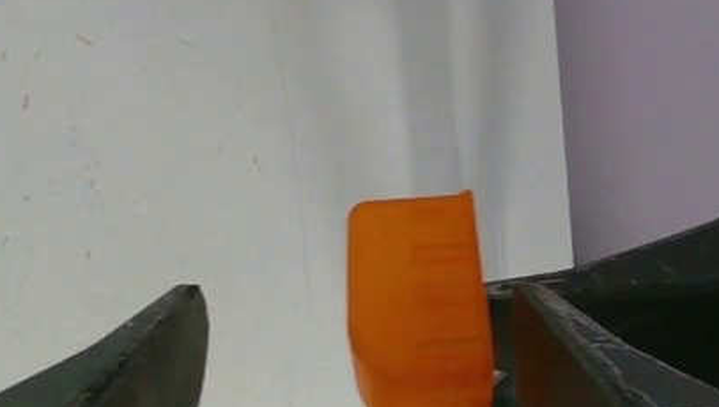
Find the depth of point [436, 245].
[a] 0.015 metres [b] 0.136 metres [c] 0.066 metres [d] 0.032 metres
[b]
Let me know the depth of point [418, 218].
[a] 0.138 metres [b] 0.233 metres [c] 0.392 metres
[a]
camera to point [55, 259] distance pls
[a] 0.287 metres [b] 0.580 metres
[a]
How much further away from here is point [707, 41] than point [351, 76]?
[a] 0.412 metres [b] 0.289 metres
[b]
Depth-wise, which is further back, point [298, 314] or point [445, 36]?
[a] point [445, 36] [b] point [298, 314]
[a]
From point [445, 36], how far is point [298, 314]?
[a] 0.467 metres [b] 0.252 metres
[b]
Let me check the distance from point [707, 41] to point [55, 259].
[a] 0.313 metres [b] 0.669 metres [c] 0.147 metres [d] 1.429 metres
[b]
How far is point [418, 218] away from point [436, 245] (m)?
0.006 metres
